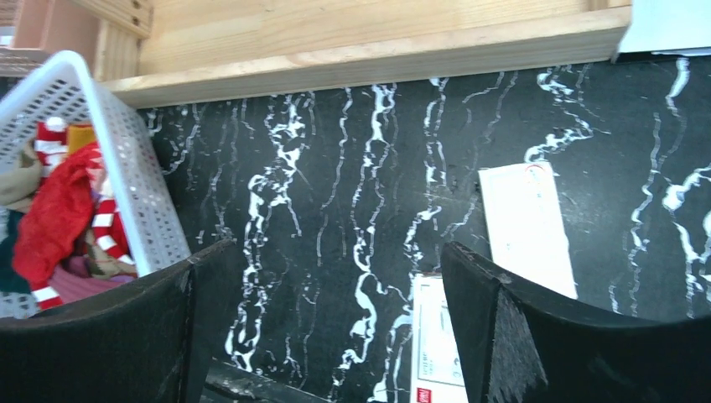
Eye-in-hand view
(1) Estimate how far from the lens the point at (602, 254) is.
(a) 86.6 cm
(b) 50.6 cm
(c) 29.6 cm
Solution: c
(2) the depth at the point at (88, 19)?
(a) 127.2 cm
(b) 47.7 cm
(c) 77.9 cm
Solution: b
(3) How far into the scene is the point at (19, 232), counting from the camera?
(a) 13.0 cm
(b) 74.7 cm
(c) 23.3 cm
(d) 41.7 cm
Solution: d
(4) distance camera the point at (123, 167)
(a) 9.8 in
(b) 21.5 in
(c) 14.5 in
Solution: c
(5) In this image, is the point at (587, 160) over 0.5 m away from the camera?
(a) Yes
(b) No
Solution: b
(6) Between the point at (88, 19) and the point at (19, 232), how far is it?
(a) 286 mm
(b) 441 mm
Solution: a
